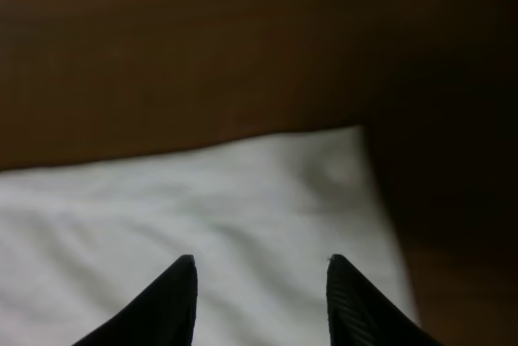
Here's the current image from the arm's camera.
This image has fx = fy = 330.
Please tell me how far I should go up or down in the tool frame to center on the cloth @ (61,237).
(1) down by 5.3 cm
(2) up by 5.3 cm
1
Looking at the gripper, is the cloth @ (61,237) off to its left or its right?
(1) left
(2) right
1
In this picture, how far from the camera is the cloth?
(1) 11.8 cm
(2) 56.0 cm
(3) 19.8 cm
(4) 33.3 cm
3
